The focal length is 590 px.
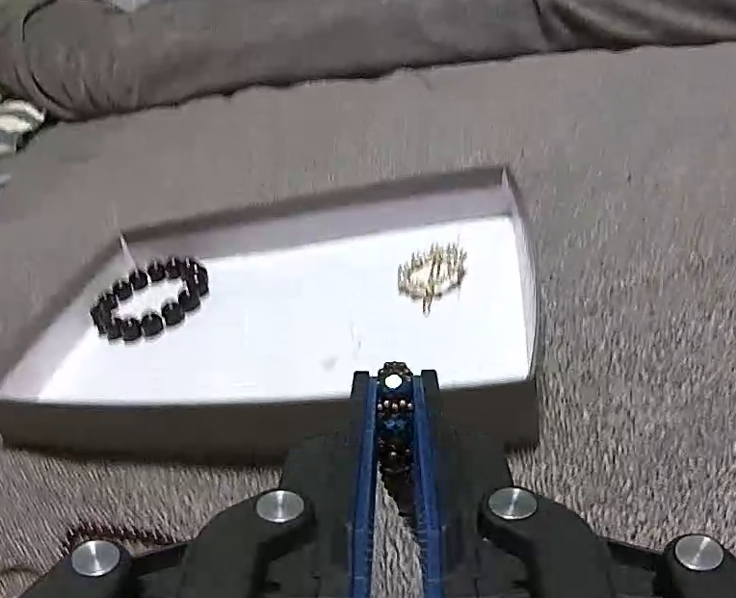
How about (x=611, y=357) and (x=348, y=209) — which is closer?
(x=611, y=357)

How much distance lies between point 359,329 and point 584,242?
0.451ft

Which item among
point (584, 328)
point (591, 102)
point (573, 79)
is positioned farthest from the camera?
point (573, 79)

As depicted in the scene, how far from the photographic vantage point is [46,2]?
107.0 cm

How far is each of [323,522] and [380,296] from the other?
0.847 feet

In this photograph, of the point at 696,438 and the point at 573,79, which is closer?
the point at 696,438

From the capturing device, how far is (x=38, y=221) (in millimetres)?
611

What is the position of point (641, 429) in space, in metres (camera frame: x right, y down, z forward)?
(0.104, 0.052, 0.207)

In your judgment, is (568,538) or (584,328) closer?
(568,538)

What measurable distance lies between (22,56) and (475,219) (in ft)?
3.559

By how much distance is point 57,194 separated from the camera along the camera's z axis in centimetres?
67.6

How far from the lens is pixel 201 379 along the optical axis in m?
0.310

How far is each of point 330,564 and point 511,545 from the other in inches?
0.89

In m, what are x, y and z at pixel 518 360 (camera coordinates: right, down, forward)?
(0.067, 0.028, 0.259)

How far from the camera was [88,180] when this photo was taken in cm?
68.2

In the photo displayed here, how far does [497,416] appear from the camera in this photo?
0.696 feet

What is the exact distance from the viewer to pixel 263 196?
1.648 feet

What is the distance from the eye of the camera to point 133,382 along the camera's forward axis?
322mm

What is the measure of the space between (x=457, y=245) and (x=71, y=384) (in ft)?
0.830

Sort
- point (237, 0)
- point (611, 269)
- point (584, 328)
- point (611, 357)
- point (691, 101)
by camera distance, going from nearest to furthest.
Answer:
point (611, 357) < point (584, 328) < point (611, 269) < point (691, 101) < point (237, 0)

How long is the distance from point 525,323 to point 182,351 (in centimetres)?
19.3

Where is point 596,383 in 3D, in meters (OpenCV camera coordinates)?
(0.095, 0.037, 0.234)

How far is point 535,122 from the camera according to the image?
19.58 inches
